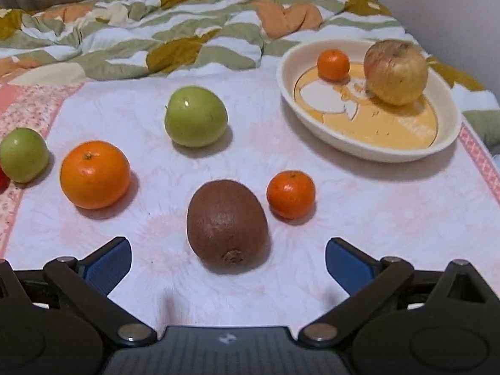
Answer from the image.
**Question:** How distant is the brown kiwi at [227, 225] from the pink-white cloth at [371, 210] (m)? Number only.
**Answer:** 0.122

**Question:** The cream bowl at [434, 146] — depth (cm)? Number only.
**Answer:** 22.9

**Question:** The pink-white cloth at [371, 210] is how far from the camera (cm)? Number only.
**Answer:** 23.4

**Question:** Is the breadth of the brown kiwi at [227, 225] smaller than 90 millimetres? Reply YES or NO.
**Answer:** YES

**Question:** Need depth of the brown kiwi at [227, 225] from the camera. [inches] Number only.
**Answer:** 7.6

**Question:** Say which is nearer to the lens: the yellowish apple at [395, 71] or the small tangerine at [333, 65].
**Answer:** yellowish apple

